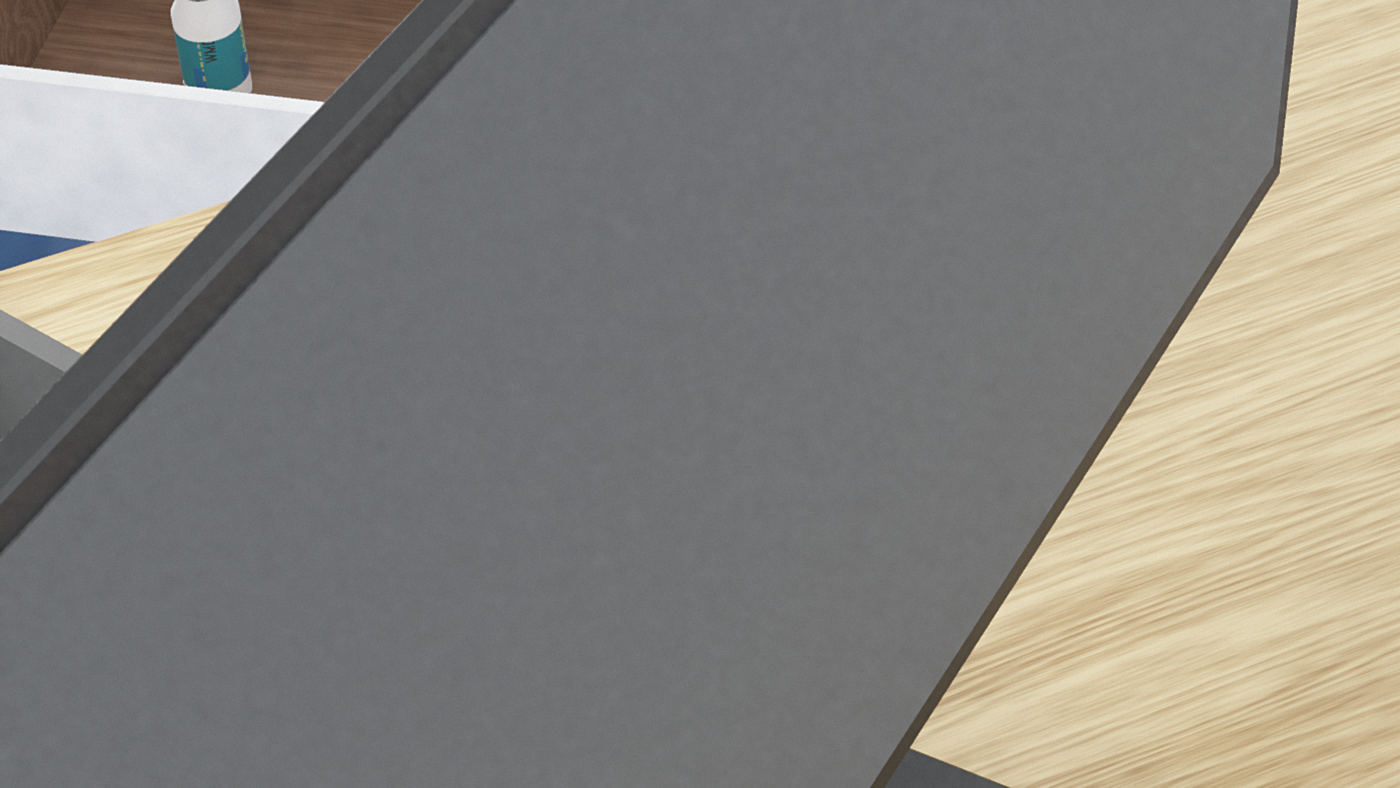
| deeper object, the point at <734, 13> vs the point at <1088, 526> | The point at <1088, 526> |
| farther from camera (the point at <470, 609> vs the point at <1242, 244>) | The point at <1242, 244> |
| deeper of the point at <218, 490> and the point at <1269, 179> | The point at <1269, 179> |
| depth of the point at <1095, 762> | 106.1 centimetres |
